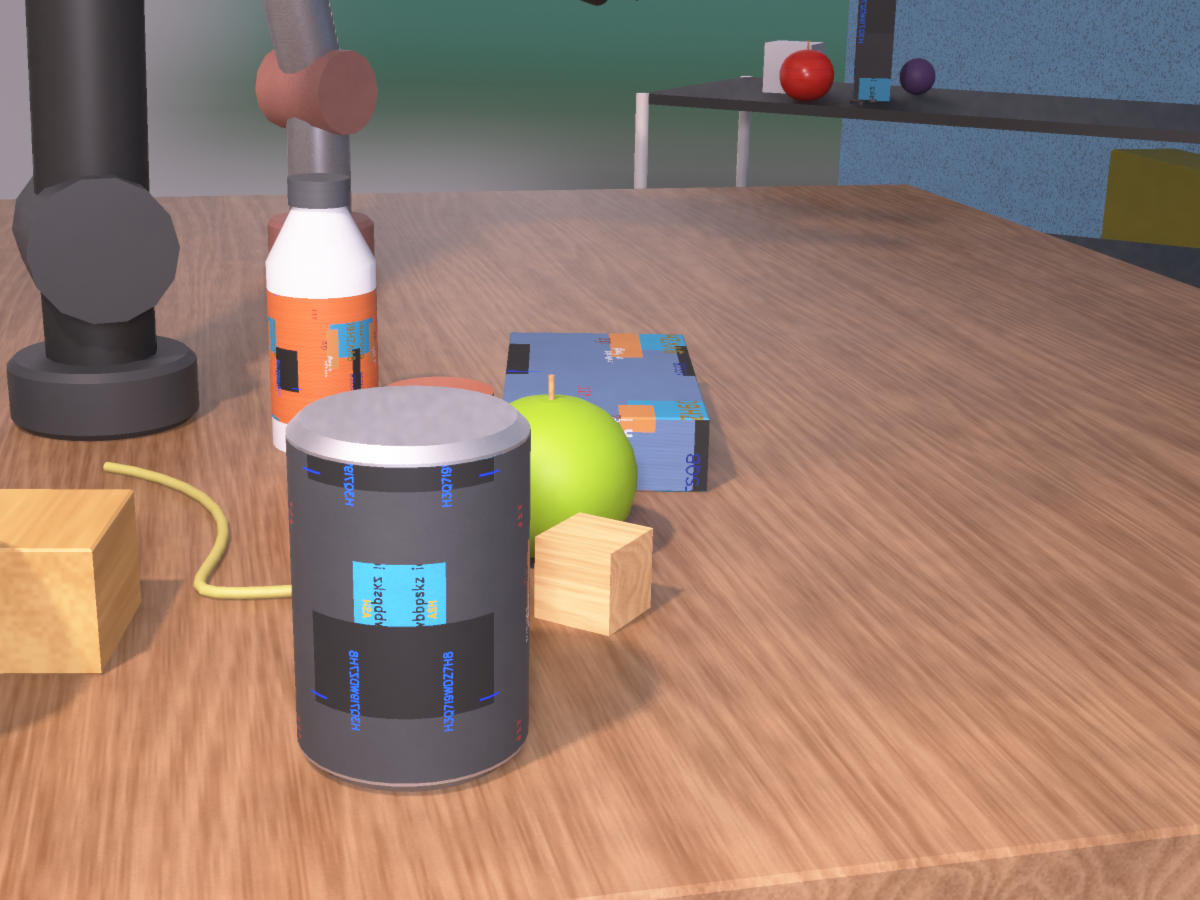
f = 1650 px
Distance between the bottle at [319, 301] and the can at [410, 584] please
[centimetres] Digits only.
35
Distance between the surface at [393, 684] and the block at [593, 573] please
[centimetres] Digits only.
14
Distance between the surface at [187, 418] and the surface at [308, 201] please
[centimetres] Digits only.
15
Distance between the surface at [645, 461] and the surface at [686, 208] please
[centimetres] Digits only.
84
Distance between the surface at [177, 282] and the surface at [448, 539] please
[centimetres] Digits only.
79
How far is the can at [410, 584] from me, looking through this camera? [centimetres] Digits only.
48
